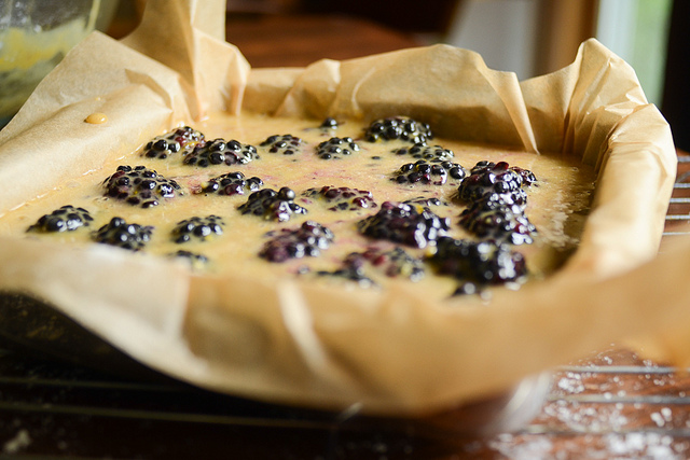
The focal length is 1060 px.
| 3D dist the dark purple berry at pixel [404, 225] to pixel [364, 317] | 7.1 centimetres |
| depth gap pixel [464, 137] vs the dark purple berry at pixel [404, 225] | 10.2 centimetres |
| the blackberry at pixel [478, 262] distance from viewpoint | 28.3 centimetres |
| camera range to pixel [493, 121] | 40.0 centimetres |
| pixel [364, 317] observed depth | 24.2 centimetres |
